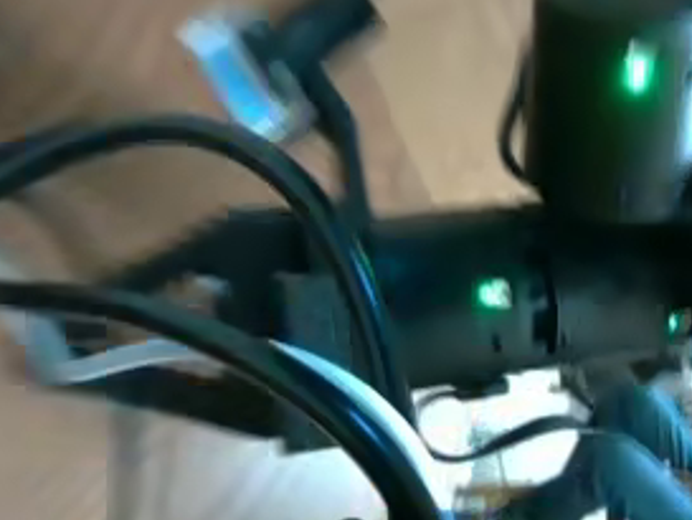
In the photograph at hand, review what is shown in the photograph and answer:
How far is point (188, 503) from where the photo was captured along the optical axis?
1.538 feet

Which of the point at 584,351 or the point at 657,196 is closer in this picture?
the point at 657,196

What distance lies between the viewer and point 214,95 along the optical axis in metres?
0.616

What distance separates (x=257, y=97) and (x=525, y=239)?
90 millimetres

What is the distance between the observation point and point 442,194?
941 millimetres

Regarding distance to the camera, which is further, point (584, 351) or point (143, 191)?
point (143, 191)

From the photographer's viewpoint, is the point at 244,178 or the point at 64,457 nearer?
the point at 64,457

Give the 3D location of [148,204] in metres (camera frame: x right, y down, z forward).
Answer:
(-0.118, -0.034, 0.516)

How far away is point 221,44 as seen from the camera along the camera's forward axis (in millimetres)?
247

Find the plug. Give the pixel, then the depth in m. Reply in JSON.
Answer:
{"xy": [242, 59], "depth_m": 0.246}

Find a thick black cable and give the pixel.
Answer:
(328,229)

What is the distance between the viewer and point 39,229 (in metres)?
0.438

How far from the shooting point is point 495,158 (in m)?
0.904

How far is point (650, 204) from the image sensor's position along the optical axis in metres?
0.216

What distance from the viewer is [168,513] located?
0.453 metres

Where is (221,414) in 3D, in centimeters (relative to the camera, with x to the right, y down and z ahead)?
(-3.5, 4.5, 24.5)

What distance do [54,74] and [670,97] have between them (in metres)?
0.376

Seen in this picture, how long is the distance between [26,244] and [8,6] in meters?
0.136

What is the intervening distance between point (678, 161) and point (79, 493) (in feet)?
1.058
